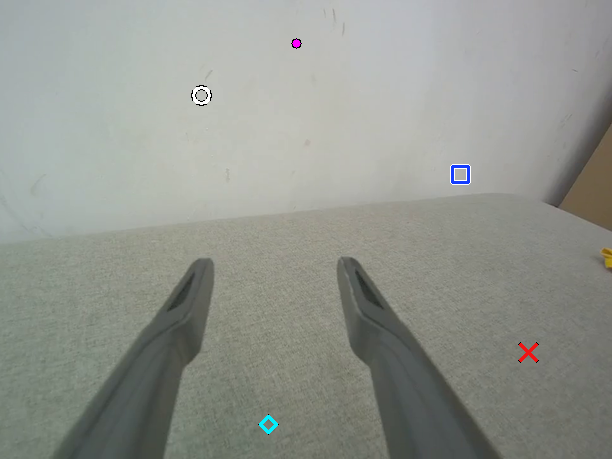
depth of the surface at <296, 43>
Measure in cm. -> 38.5 centimeters
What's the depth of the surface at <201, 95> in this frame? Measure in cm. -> 37.0 centimeters
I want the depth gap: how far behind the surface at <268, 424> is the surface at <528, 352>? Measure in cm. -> 5.7 centimeters
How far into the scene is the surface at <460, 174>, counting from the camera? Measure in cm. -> 69.6 centimeters
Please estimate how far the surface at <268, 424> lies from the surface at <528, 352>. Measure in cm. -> 17.0 centimeters
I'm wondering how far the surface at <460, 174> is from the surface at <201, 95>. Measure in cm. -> 56.8 centimeters
